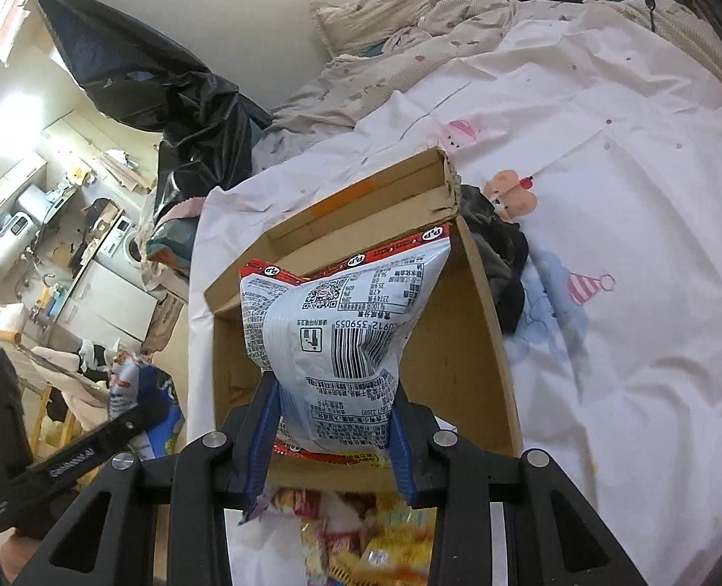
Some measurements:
Q: Find which of the spot at pixel [152, 134] and the spot at pixel [214, 347] lies farther from the camera. Use a full sentence.
A: Seen from the camera, of the spot at pixel [152, 134] and the spot at pixel [214, 347] the further one is the spot at pixel [152, 134].
Q: What's the depth to the spot at pixel [359, 420]? (in inches) Use a full sentence.
A: The camera is separated from the spot at pixel [359, 420] by 3.9 inches.
Q: Depth-wise, which is further back, the spot at pixel [520, 183] or the spot at pixel [425, 116]? Use a full sentence.
A: Measured from the camera, the farther of the spot at pixel [520, 183] and the spot at pixel [425, 116] is the spot at pixel [425, 116].
Q: Camera-to-spot at pixel [109, 216] range? (in inches) Use a full sentence.
A: In this image, the depth of the spot at pixel [109, 216] is roughly 88.2 inches.
Q: Let me know the depth of the spot at pixel [314, 559]. (in inches) Use a full sentence.
A: From where the picture was taken, the spot at pixel [314, 559] is about 9.2 inches away.
